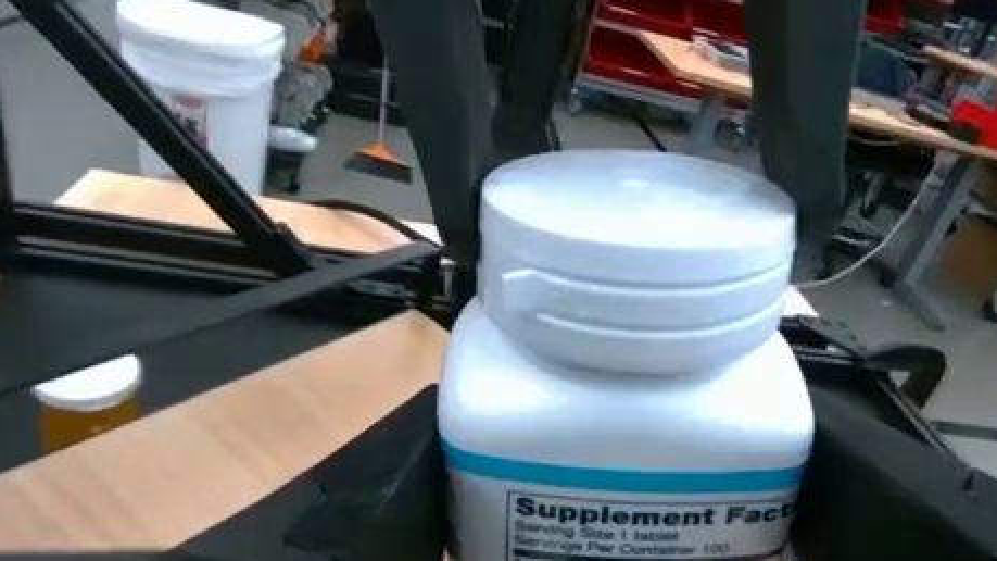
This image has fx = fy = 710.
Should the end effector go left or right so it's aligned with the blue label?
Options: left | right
left
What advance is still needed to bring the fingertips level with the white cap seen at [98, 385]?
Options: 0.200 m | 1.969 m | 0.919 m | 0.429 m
0.200 m
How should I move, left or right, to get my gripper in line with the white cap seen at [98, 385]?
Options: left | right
left
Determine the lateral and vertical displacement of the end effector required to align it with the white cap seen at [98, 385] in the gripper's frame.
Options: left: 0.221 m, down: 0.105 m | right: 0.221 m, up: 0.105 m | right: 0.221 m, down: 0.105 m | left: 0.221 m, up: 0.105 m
left: 0.221 m, down: 0.105 m
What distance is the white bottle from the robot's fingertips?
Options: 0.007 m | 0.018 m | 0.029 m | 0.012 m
0.029 m
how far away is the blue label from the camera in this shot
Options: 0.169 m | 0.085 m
0.085 m
